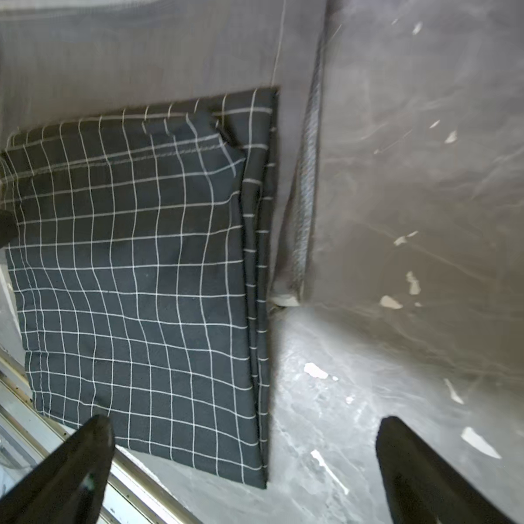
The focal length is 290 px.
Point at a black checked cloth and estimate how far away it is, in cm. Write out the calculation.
Pixel: (139, 193)
Opposite edges: (128, 447), (138, 108)
Span in the image = sqrt((138 - 128)**2 + (447 - 108)**2) = 339 px
Physical span ~ 21.6 cm
Distance from the camera = focal length * physical span / span in the image = 290 * 21.6 / 339 = 18.5 cm
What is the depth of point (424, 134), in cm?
14.6
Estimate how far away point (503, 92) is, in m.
0.134
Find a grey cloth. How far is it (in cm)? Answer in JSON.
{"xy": [89, 60], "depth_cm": 19.8}
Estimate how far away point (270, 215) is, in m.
0.163
